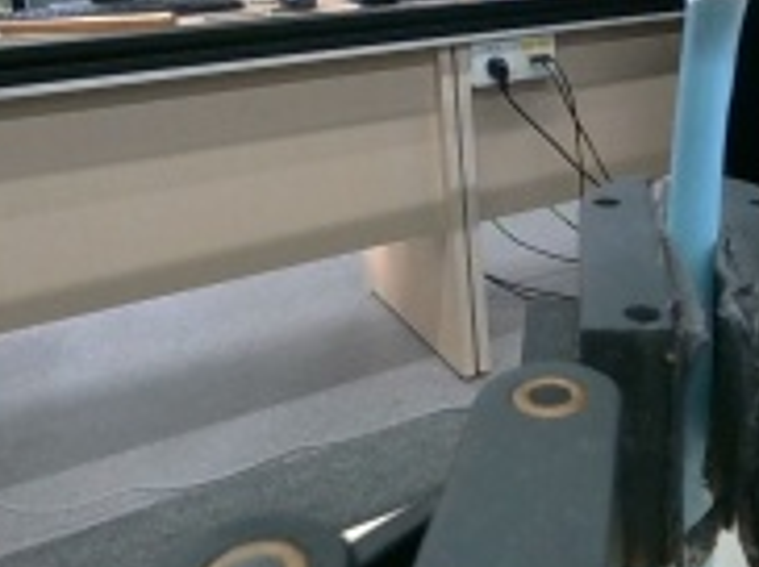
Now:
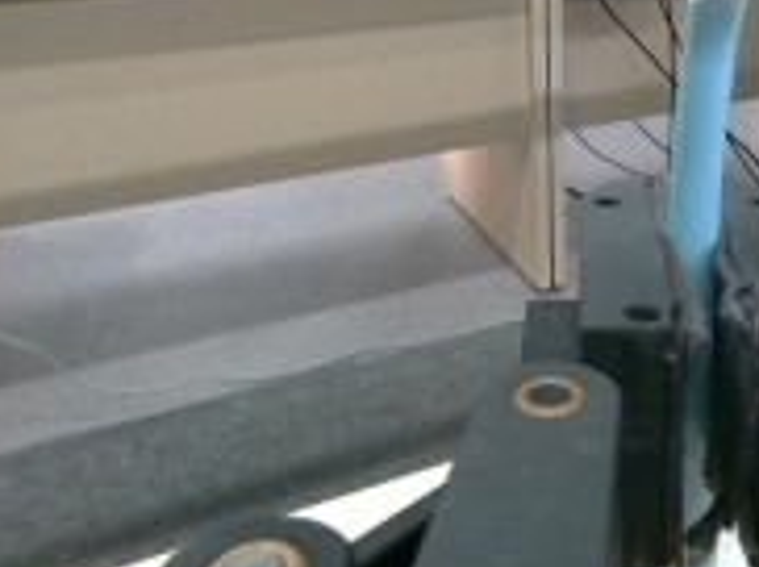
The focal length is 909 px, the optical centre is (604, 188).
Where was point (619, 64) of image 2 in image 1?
[528, 156]
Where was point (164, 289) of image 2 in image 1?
[84, 404]
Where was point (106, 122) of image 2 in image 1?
[24, 240]
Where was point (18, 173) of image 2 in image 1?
out of view
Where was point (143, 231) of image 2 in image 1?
[61, 346]
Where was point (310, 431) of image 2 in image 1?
hidden
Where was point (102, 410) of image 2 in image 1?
[21, 532]
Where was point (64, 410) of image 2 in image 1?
out of view
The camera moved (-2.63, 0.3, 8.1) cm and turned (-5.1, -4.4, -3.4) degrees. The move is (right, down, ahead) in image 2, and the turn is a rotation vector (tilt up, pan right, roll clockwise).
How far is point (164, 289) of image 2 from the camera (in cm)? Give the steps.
In image 1: (84, 404)
Lens distortion: small
Without the rotation = (84, 404) rotated by (5.1, 4.4, 3.4) degrees = (171, 286)
Disparity in x = 171 - 164 = 7 px, too small to triangulate
Estimated depth: about 180.9 cm
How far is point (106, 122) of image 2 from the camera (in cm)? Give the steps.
In image 1: (24, 240)
Lens distortion: small
Without the rotation = (24, 240) rotated by (5.1, 4.4, 3.4) degrees = (118, 128)
Disparity in x = 118 - 106 = 12 px
Pixels from centre = 118 - 604 = -486 px
Depth = (focal length * move right - pixels from centre * move ahead) / disparity = (909 * (-2.63) - (-486) * 8.1) / 12 = (-2390.67 - (-3936.6)) / 12 = 1545.93 / 12 = 128.8 cm
